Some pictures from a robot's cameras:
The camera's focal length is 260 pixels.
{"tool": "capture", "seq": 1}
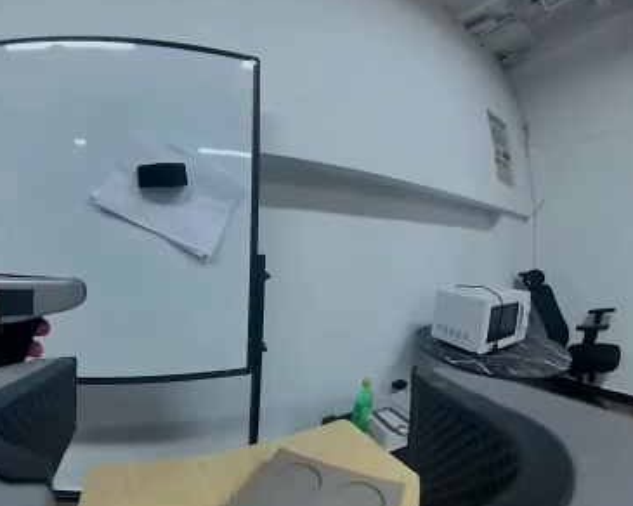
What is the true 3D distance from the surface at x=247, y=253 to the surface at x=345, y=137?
Best guess: 26.5 inches.
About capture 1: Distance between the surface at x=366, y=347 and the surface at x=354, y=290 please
Roughly 12.8 inches.
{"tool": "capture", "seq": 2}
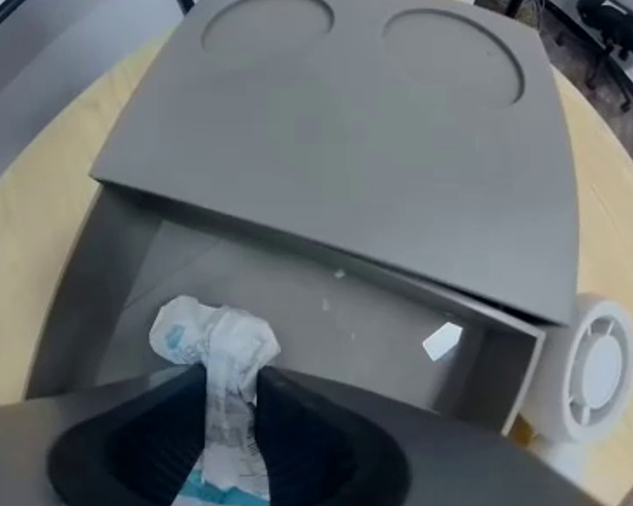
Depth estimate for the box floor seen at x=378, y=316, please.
I'd estimate 5.4 inches.
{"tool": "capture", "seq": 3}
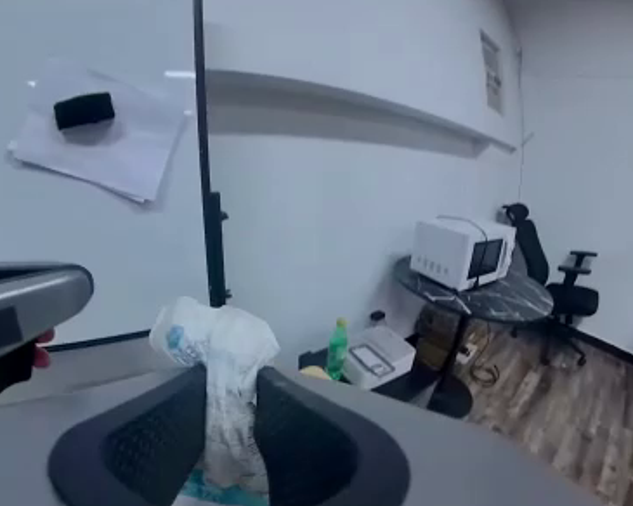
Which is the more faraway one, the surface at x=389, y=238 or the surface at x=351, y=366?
The surface at x=389, y=238 is farther.
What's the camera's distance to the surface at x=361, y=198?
The surface at x=361, y=198 sits about 50.5 inches away.
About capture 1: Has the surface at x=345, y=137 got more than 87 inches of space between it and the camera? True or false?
False.
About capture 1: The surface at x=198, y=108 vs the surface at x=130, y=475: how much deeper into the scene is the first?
The surface at x=198, y=108 is 9.4 inches farther back.
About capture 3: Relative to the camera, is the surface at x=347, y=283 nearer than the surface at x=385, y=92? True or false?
False.
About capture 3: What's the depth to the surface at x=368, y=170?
The surface at x=368, y=170 sits about 49.9 inches away.
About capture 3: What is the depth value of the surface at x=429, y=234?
That's 49.8 inches.
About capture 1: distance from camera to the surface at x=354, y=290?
The surface at x=354, y=290 sits about 50.5 inches away.
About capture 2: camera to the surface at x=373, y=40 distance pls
Somewhere near 4.8 inches.
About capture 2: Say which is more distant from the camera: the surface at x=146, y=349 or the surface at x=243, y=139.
The surface at x=146, y=349 is the more distant one.
